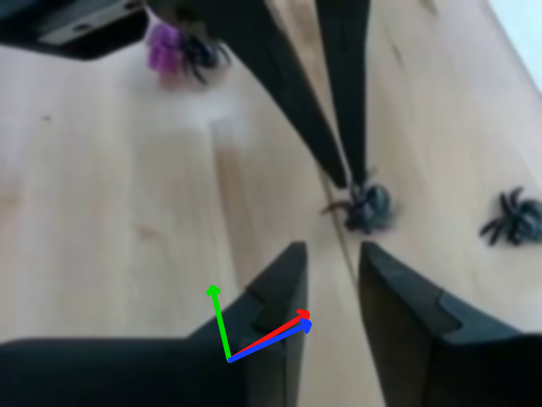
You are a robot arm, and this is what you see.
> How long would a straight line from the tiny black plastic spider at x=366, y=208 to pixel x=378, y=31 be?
Measured in 3D, the distance from the tiny black plastic spider at x=366, y=208 to pixel x=378, y=31 is 0.101 m.
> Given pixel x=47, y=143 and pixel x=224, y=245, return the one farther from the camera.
Looking at pixel x=47, y=143 and pixel x=224, y=245, the one further back is pixel x=47, y=143.
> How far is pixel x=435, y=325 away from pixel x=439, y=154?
Measured in 3D, the distance from pixel x=435, y=325 to pixel x=439, y=154 is 0.113 m.
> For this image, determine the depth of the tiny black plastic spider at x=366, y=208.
The tiny black plastic spider at x=366, y=208 has a depth from the camera of 0.149 m.
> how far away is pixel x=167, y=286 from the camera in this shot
From the viewpoint of this photo, pixel x=167, y=286 is 0.148 m away.
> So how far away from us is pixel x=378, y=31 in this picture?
Looking through the camera, pixel x=378, y=31 is about 0.187 m away.
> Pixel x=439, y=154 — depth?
The depth of pixel x=439, y=154 is 0.155 m.
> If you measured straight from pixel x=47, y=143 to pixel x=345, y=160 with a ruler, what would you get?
The distance separating pixel x=47, y=143 and pixel x=345, y=160 is roughly 0.145 m.
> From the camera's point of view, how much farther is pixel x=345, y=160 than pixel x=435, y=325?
Behind pixel x=435, y=325, at a greater camera distance, sits pixel x=345, y=160, by 0.060 m.
